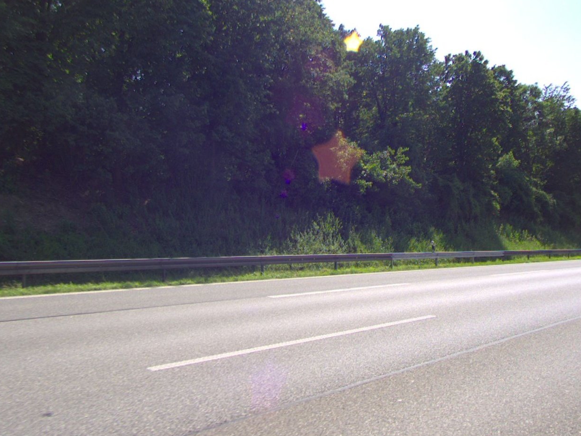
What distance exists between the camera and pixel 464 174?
145ft

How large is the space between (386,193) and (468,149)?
14516mm

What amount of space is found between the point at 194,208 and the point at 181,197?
855 mm

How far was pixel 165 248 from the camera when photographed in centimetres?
1881

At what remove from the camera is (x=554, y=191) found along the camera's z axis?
185 feet

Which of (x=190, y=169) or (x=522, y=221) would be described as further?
(x=522, y=221)

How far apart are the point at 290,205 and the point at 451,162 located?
2237 cm

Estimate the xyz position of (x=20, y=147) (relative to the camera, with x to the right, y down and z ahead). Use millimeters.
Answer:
(-12053, -3014, 20377)

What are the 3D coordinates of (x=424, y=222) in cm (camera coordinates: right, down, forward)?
(941, 30, 3342)

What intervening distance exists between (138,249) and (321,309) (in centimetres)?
1052

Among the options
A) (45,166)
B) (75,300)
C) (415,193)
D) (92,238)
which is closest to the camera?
(75,300)

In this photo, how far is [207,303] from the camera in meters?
9.91

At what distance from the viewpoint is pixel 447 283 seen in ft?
49.2

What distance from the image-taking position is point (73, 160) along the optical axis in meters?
20.1

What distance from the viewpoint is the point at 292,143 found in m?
29.8

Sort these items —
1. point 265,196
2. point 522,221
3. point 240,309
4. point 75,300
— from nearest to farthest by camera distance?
1. point 240,309
2. point 75,300
3. point 265,196
4. point 522,221

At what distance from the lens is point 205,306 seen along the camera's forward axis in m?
9.46

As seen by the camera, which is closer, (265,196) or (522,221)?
(265,196)

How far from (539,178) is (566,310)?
2158 inches

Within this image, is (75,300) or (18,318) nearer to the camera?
(18,318)

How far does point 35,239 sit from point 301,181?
1606 centimetres

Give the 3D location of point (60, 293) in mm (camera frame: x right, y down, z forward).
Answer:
(-5667, 1782, 11159)

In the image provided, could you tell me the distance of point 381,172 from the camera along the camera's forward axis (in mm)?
30027
